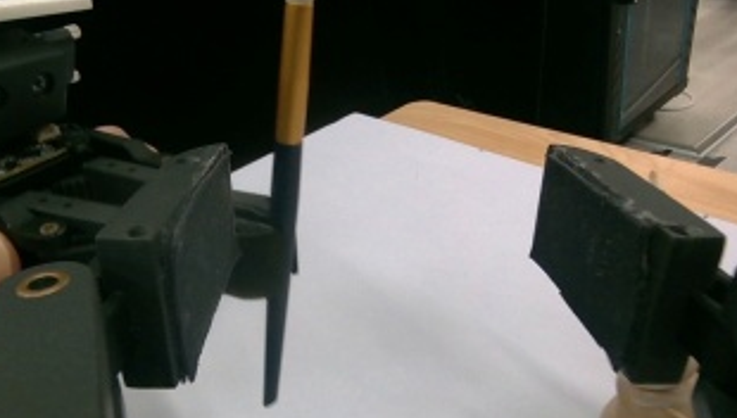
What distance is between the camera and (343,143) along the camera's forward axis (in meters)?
0.577

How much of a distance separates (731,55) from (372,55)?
173.0cm

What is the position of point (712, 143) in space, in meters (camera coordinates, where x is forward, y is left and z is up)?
(1.689, -1.118, 0.214)

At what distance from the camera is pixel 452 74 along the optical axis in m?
1.636

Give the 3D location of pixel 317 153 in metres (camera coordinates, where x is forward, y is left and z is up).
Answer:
(0.570, 0.056, 0.062)

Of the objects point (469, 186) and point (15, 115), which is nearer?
point (15, 115)

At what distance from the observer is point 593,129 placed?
5.065 ft

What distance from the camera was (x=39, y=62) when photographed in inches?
6.78

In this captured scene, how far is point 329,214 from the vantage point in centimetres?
45.9

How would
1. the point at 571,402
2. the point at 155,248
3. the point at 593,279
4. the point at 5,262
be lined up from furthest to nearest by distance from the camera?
the point at 571,402 → the point at 5,262 → the point at 593,279 → the point at 155,248

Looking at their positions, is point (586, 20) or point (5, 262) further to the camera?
point (586, 20)

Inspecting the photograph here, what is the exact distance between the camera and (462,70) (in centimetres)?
160.1

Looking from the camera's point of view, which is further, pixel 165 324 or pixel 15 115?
pixel 15 115

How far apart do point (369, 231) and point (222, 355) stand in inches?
5.95

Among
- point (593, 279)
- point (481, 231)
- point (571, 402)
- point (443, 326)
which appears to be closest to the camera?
point (593, 279)

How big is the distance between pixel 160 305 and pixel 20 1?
15.1cm

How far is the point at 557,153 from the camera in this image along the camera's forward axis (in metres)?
0.100

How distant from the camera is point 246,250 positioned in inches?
5.76

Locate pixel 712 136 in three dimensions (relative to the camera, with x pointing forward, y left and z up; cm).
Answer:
(172.4, -114.1, 24.2)

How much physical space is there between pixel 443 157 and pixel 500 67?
111.2 cm

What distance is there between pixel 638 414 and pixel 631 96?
1683 mm

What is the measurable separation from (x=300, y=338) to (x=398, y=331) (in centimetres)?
6.4

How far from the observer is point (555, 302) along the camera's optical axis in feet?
1.068
